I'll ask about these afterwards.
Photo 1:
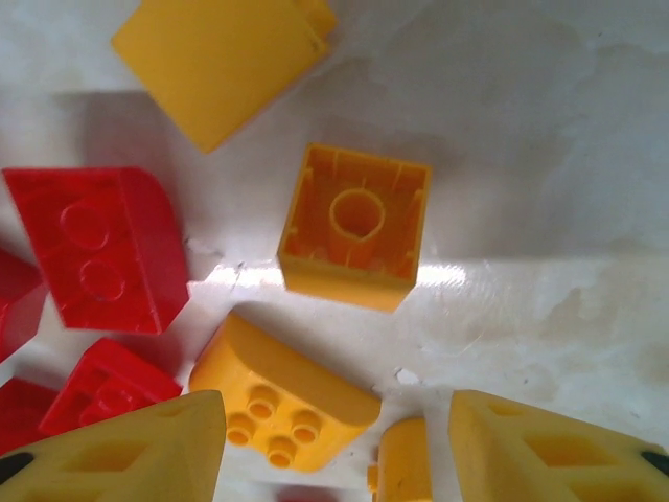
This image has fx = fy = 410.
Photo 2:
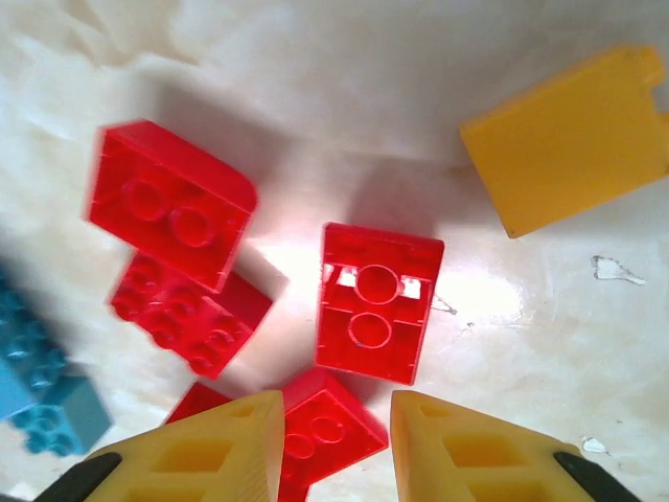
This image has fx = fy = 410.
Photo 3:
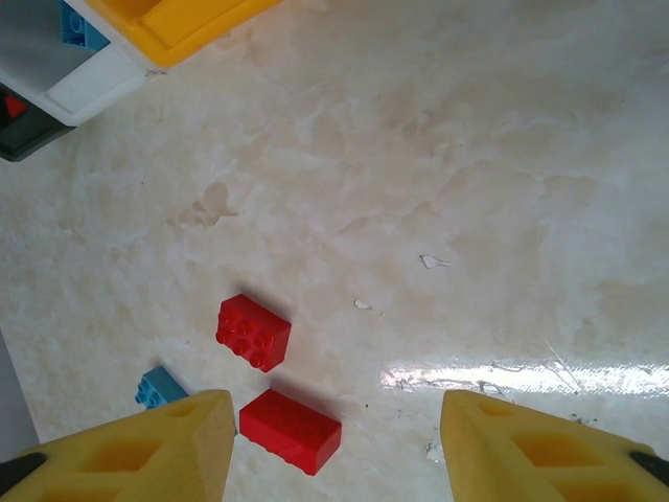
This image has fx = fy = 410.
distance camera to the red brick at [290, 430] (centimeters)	26.3
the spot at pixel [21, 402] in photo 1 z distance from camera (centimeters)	16.0
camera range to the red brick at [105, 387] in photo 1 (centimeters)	13.1
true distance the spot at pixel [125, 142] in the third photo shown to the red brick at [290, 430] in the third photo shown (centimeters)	25.5
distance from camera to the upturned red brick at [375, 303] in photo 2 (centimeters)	11.7
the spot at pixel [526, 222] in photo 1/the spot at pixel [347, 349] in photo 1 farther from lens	spot at pixel [347, 349] in photo 1
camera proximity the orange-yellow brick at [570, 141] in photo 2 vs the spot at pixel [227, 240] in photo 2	orange-yellow brick at [570, 141] in photo 2
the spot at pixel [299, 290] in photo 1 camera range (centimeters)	10.5
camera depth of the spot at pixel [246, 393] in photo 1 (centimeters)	12.9
